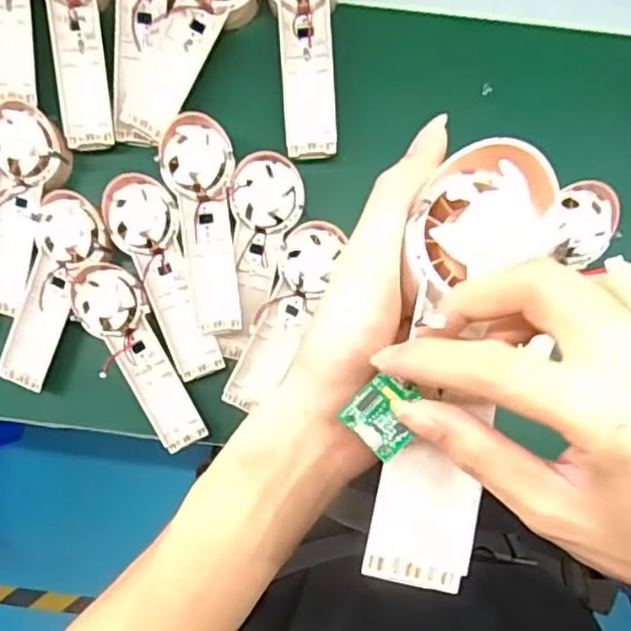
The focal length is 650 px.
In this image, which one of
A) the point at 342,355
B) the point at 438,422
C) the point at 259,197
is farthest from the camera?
the point at 259,197

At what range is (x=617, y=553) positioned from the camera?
0.206 m

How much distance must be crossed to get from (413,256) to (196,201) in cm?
36.0

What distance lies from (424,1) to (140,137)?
0.910ft

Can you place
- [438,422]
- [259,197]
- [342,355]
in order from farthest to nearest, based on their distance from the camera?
[259,197], [342,355], [438,422]

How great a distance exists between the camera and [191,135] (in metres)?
0.587

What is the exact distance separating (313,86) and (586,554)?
0.482m

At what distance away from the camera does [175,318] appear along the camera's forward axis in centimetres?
59.5

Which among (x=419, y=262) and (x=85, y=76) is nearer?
(x=419, y=262)

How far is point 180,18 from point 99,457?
1079 millimetres

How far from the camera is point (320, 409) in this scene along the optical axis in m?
0.266

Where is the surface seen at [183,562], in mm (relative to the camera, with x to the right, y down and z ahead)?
(-60, 111, 273)

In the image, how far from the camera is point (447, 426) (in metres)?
0.226

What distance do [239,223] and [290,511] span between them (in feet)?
1.174

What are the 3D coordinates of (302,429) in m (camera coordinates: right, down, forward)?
(-0.006, 0.049, 0.269)

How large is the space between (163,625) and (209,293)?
345 mm

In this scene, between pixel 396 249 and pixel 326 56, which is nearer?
pixel 396 249

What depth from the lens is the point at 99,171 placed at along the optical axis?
65.1cm

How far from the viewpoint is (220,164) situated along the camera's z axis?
0.588 metres

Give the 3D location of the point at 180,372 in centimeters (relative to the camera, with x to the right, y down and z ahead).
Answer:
(-12.4, 5.6, 59.1)

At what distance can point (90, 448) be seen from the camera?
4.696 ft

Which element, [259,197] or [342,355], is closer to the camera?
[342,355]

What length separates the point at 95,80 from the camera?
61.6 cm
